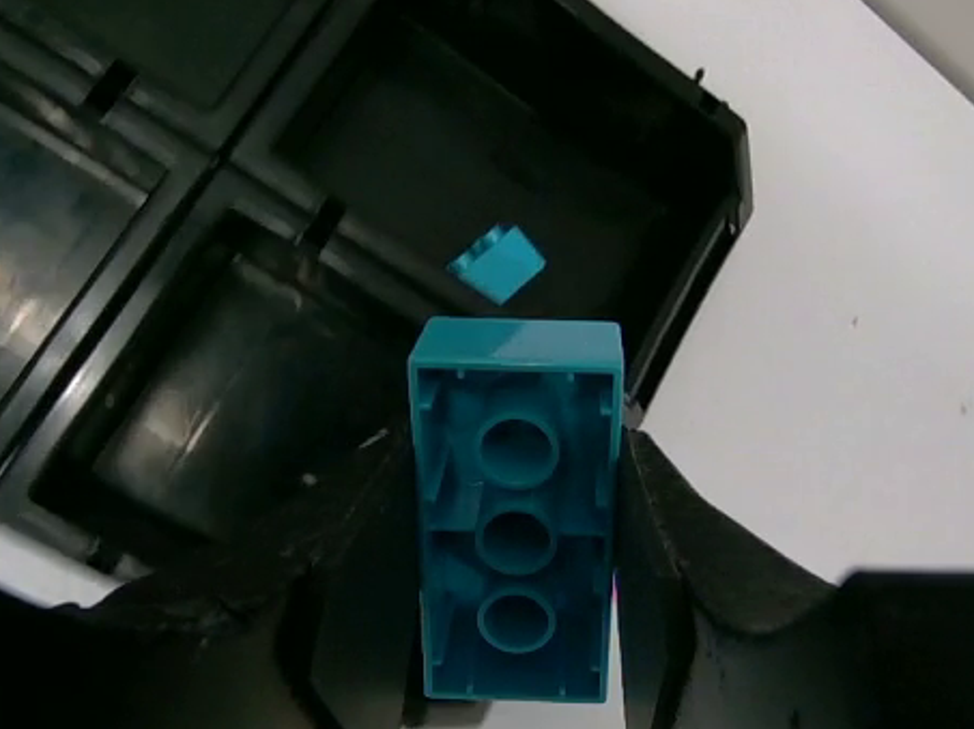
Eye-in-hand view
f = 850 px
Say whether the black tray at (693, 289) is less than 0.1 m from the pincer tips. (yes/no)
no
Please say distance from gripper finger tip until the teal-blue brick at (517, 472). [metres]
about 0.015 m
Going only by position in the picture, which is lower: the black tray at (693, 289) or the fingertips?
the fingertips
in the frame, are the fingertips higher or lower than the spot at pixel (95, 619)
higher
